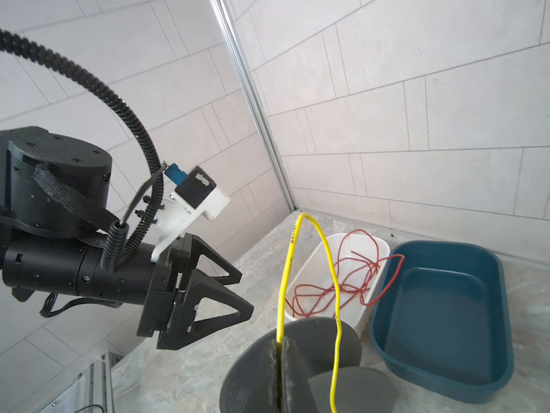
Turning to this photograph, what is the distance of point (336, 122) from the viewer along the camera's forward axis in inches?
23.95

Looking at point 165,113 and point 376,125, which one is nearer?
point 376,125

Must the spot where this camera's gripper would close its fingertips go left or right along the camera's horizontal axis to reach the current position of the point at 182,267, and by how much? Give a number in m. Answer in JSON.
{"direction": "left", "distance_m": 0.096}

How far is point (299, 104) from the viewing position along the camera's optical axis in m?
0.669

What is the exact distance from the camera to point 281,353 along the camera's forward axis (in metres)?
0.081

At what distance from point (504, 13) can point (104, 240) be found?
0.542 m

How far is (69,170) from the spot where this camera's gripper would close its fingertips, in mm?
185

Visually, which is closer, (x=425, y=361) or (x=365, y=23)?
(x=425, y=361)

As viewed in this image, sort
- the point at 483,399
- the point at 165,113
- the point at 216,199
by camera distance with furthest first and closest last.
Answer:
the point at 165,113, the point at 483,399, the point at 216,199

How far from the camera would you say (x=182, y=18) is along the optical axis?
25.98 inches

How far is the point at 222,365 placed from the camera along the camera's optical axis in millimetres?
465

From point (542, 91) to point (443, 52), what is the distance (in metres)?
0.142

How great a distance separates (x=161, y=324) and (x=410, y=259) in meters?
0.465

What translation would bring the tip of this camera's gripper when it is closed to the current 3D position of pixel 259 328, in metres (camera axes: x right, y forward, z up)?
(-0.037, 0.417, -0.201)

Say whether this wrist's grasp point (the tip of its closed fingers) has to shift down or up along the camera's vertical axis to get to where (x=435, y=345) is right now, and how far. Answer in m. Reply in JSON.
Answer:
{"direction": "down", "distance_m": 0.151}

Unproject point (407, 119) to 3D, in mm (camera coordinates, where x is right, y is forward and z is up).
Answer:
(269, 474, 162)

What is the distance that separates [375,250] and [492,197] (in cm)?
22.8

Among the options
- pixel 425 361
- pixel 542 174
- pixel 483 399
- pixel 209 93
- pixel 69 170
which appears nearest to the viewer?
pixel 69 170

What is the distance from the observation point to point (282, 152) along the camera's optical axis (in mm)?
847

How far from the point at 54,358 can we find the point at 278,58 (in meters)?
0.920

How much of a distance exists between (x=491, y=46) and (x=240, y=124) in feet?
2.029

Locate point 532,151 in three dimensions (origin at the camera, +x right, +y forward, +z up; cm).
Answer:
(40.2, 35.8, 7.9)

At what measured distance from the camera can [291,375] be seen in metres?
0.070

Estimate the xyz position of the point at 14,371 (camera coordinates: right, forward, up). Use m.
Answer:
(-0.611, 0.531, -0.361)

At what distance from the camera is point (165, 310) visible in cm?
20.2

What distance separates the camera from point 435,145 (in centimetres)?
45.7

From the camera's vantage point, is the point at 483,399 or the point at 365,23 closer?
the point at 483,399
